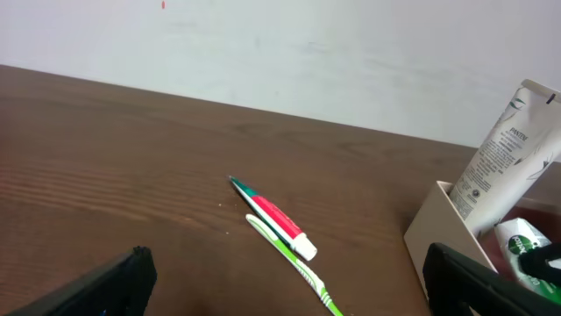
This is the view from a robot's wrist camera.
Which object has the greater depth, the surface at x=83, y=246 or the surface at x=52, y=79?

surface at x=52, y=79

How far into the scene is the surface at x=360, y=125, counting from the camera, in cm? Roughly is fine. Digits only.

64

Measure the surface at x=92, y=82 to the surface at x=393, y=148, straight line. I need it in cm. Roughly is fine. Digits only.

63

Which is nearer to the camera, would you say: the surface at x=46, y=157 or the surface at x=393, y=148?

surface at x=46, y=157

